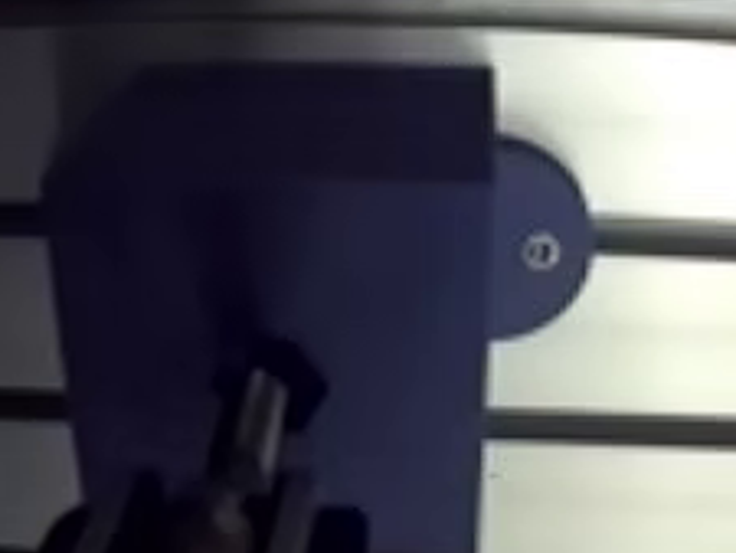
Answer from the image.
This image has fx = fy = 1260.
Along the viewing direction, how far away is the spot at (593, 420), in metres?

~0.299 m

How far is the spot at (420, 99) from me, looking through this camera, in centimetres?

~23.5 cm

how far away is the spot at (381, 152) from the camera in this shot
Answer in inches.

~8.3 in

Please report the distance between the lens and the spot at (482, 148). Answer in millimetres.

~212 mm

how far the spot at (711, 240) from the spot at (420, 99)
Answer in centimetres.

~8.3 cm

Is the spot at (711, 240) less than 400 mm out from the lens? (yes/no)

yes

